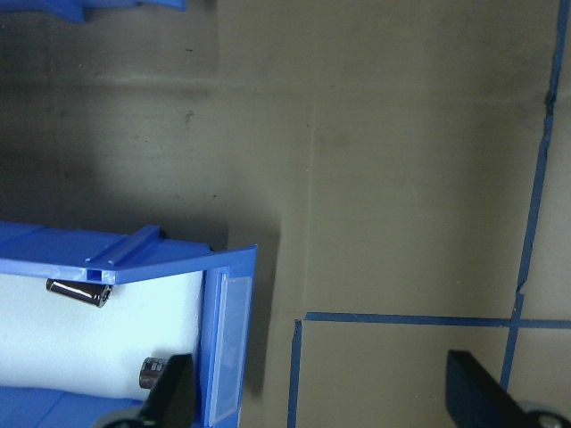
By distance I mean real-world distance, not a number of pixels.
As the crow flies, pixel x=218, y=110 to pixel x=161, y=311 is 21.0 cm.
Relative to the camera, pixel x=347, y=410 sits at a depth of 47.5 cm.
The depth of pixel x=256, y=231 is 43.1 cm.
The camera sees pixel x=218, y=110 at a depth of 40.6 cm.
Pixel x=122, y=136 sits 41.0 cm from the camera.
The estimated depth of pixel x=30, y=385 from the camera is 43.4 cm.
